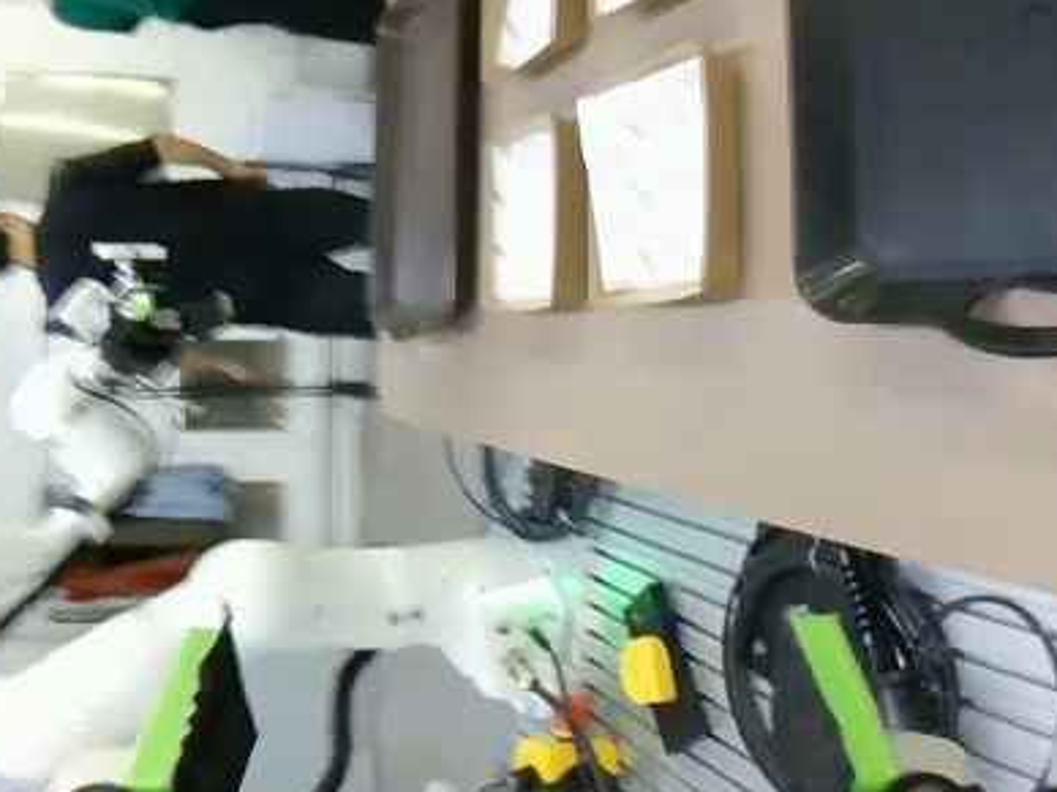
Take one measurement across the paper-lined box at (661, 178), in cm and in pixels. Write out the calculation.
True size ≈ 14.7 cm
Edge pixels: (656, 68), (667, 304)
Size in the image = √((667 - 656)² + (304 - 68)²) = 236 px
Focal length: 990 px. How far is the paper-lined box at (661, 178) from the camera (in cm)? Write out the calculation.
Distance = focal length · true size / size in the image = 990 · 14.7 / 236 = 61.7 cm
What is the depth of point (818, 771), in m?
0.11
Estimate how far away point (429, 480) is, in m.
3.47
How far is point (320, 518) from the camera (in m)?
4.36
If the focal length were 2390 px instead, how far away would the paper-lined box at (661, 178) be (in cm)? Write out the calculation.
Distance = focal length · true size / size in the image = 2390 · 14.7 / 236 = 148.9 cm
